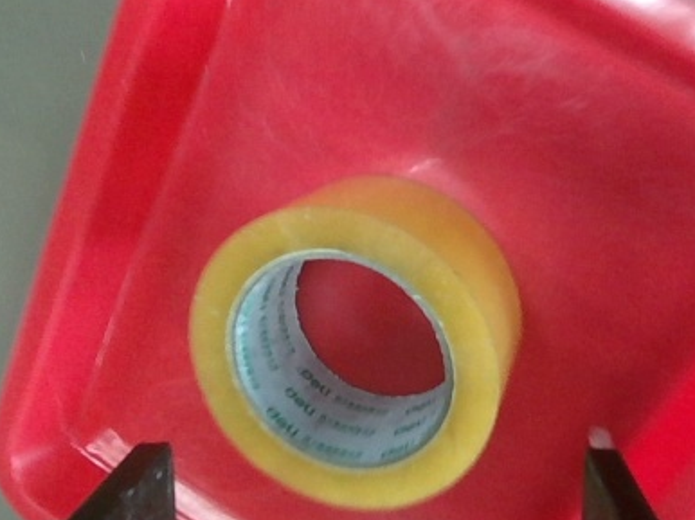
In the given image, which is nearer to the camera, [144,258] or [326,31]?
[326,31]

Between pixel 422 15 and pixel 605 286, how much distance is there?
4.65 inches

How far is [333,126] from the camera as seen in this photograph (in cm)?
26.6

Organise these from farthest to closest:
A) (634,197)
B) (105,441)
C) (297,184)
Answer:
(105,441) → (297,184) → (634,197)

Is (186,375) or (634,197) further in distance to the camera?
(186,375)

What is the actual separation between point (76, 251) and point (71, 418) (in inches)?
4.21

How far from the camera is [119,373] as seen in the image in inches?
13.59

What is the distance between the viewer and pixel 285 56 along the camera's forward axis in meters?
0.26

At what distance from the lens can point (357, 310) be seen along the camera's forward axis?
0.947ft

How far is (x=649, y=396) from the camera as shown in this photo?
9.96 inches

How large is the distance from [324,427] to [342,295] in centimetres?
5.2

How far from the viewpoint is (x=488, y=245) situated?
251 millimetres

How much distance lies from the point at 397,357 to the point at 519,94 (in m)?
0.12

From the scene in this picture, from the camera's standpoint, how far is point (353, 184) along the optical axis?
0.26m

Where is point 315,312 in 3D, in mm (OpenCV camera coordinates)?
(-12, 21, 296)

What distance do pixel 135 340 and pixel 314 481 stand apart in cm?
12.1

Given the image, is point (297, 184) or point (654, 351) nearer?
point (654, 351)

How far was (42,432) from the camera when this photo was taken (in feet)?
1.15

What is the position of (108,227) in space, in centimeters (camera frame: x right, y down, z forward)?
(-9.7, -1.4, 29.8)

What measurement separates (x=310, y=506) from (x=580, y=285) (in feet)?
0.54

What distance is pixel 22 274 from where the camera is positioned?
34.9 cm

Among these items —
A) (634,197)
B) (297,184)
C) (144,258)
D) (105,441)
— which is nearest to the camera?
(634,197)

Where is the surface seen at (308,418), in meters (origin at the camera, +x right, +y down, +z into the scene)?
(-0.014, 0.060, 0.274)
